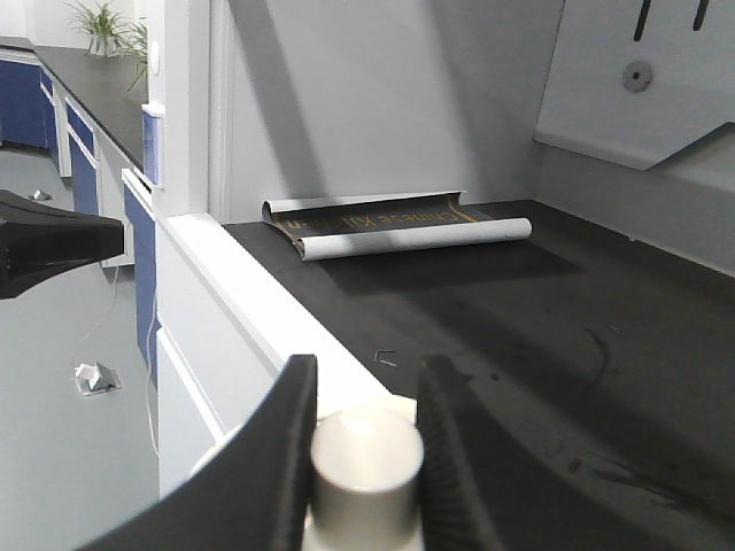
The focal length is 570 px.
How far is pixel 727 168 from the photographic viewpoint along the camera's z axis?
0.918 meters

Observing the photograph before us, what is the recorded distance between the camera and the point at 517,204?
1.220 m

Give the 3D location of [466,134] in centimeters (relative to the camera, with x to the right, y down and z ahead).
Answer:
(19.1, -24.2, 109.8)

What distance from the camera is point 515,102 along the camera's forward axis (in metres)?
1.136

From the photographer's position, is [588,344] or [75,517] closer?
[588,344]

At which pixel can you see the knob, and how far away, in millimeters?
(368, 465), 106 millimeters

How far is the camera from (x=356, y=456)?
0.107 metres

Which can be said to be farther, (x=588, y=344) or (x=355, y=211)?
(x=355, y=211)

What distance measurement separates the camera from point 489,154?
115.3 centimetres

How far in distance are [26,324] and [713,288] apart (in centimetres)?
219.6

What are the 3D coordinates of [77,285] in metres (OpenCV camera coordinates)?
(-1.245, 0.110, 2.444)

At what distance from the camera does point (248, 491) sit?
0.229ft

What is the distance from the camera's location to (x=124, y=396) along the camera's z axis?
1796 millimetres

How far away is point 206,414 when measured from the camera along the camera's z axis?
2.702 ft

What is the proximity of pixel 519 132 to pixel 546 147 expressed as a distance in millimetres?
76

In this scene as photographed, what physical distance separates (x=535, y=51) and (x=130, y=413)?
1496 mm

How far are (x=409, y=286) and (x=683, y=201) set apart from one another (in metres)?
0.557

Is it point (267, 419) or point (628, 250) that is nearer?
point (267, 419)
